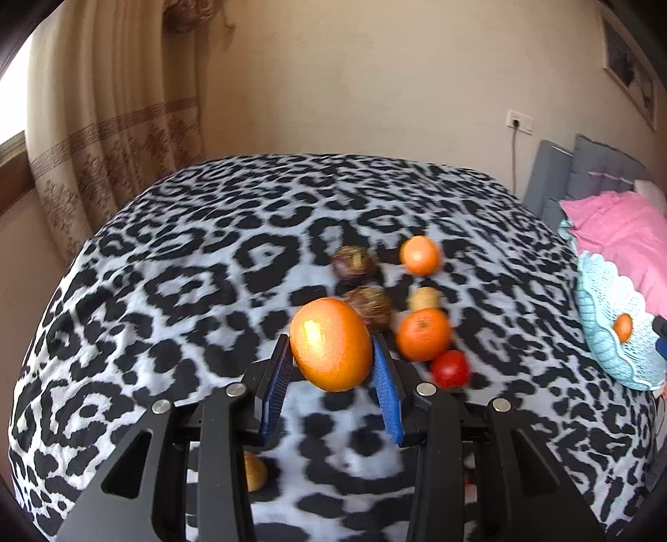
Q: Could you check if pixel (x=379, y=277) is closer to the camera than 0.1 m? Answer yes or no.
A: no
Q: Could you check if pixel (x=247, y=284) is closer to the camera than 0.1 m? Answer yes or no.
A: no
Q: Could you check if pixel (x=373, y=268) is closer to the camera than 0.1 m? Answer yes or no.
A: no
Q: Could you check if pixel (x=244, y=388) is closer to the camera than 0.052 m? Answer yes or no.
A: no
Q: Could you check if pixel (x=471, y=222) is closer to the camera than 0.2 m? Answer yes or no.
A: no
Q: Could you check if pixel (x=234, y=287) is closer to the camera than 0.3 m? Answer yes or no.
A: yes
